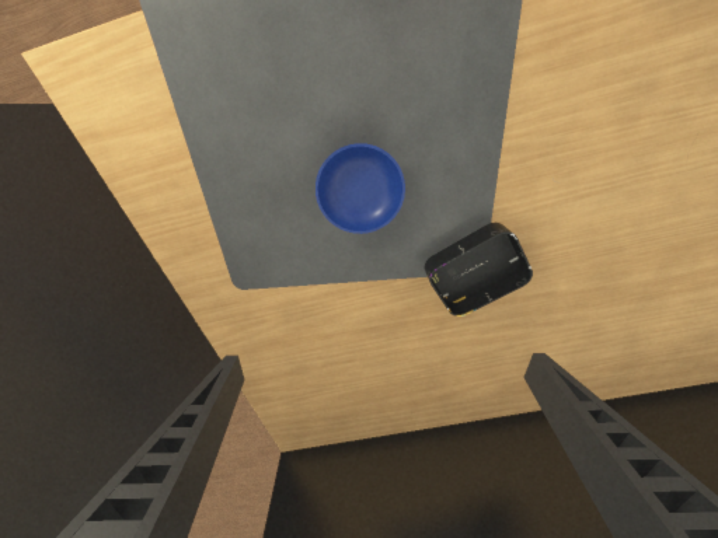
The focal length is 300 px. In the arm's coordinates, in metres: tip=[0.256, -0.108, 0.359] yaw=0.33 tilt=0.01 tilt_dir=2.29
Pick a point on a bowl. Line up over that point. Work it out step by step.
Bowl: pixel (359, 188)
Where the gripper would land: (364, 177)
Error right in the picture ≈ -0.006 m
Error up in the picture ≈ -0.012 m
Picture right, in the arm's axes = (cos(yaw), sin(yaw)) = (cos(0.33), sin(0.33)) = (0.946, 0.324)
Picture up, in the arm's axes = (-sin(yaw), cos(yaw)) = (-0.324, 0.946)
Move = error right * picture right + error up * picture up = -0.006 * (0.946, 0.324) + (-0.012) * (-0.324, 0.946) = (-0.002, -0.013) m
Goal = tip + move = (0.256, -0.108) + (-0.002, -0.013) = (0.254, -0.121) m
Length of the move = sqrt((-0.002)^2 + (-0.013)^2) = 0.013 m
Lined up before the move (within 0.02 m)? 0.013 < 0.02, so yes
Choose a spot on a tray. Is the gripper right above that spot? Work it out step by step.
Tray: pixel (478, 269)
Where the gripper would land: (364, 177)
Error right in the picture ≈ 0.159 m
Error up in the picture ≈ -0.123 m
Picture right, in the arm's axes = (cos(yaw), sin(yaw)) = (cos(0.33), sin(0.33)) = (0.946, 0.324)
Picture up, in the arm's axes = (-sin(yaw), cos(yaw)) = (-0.324, 0.946)
Move = error right * picture right + error up * picture up = 0.159 * (0.946, 0.324) + (-0.123) * (-0.324, 0.946) = (0.190, -0.065) m
Goal = tip + move = (0.256, -0.108) + (0.190, -0.065) = (0.446, -0.173) m
Length of the move = sqrt(0.190^2 + (-0.065)^2) = 0.201 m
Lined up (within 0.02 m)? 0.201 >= 0.02, so no
